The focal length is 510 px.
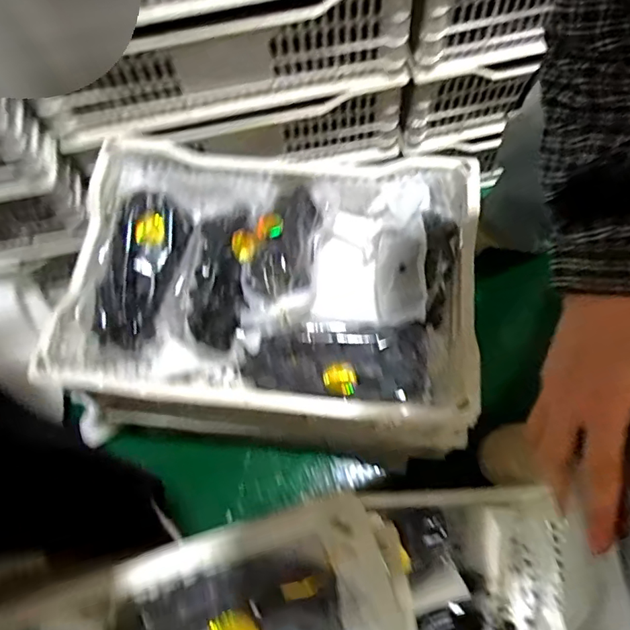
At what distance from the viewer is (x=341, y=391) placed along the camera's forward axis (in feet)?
1.980

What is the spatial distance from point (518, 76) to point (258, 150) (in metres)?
0.421

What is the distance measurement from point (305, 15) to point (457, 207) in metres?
0.308

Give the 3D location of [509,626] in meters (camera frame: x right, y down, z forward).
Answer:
(0.253, 0.405, 0.663)

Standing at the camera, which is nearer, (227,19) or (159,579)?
(159,579)

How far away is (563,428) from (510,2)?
60.5cm

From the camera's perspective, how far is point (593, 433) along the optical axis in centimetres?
30.7

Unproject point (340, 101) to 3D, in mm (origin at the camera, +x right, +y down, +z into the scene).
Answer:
(38, -318, 757)

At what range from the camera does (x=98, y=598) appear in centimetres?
39.0

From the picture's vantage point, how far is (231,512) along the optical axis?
0.809 metres

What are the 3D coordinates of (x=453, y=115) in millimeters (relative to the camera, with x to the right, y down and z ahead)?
(229, -330, 844)

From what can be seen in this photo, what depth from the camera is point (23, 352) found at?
0.871 meters

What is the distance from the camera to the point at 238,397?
0.586 m

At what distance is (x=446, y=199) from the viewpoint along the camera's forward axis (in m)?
0.705

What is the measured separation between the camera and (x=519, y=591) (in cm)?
74.1

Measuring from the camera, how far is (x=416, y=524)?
0.712 m

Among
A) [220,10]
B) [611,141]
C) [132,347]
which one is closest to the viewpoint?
[611,141]

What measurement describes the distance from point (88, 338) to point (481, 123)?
0.711 metres

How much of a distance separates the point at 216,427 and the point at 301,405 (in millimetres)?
216

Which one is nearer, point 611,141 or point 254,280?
point 611,141

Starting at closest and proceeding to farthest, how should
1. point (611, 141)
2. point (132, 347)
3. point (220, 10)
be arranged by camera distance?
point (611, 141)
point (220, 10)
point (132, 347)

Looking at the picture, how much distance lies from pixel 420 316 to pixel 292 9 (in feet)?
1.302
